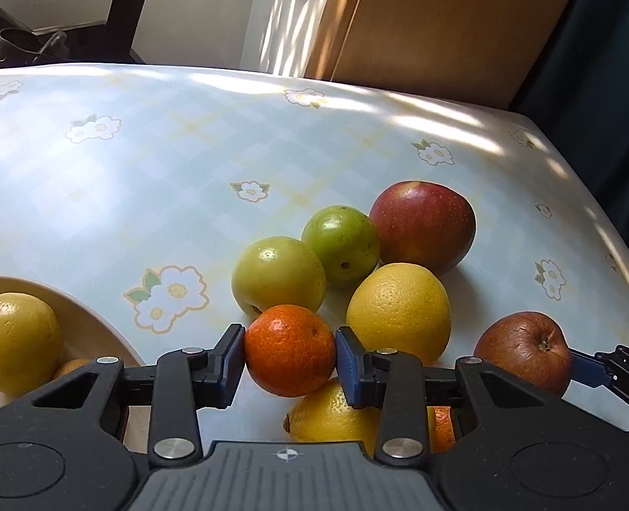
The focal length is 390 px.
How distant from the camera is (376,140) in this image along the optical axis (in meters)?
0.344

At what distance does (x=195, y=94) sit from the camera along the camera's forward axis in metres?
0.315

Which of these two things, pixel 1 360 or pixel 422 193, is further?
pixel 422 193

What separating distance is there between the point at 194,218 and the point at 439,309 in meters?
0.154

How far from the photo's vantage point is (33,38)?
1.356 ft

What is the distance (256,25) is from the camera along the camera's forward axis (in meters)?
0.808

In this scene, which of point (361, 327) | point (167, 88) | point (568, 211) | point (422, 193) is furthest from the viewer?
point (568, 211)

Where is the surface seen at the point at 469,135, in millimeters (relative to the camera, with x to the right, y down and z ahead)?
(183, -139, 412)

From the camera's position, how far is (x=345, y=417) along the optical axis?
13.5 centimetres

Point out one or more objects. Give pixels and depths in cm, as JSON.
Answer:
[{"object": "yellow lemon", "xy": [327, 418], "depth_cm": 13.7}, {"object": "red apple", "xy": [423, 226], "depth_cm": 22.1}, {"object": "small orange mandarin", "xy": [290, 353], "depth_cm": 13.0}, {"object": "cream plate", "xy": [98, 322], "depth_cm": 15.0}, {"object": "yellow citrus", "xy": [15, 343], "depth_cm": 11.7}, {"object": "flowered tablecloth", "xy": [114, 182], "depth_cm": 23.2}]

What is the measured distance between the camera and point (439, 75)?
1.524ft

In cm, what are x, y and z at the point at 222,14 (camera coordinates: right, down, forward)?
(-23.7, -63.8, 85.7)

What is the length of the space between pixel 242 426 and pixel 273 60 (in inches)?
26.95

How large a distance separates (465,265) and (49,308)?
270 mm

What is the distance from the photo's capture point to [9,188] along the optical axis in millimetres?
202

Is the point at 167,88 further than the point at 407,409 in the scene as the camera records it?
Yes

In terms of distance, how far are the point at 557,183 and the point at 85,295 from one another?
1.661 feet

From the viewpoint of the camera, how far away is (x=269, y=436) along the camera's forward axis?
0.171 metres
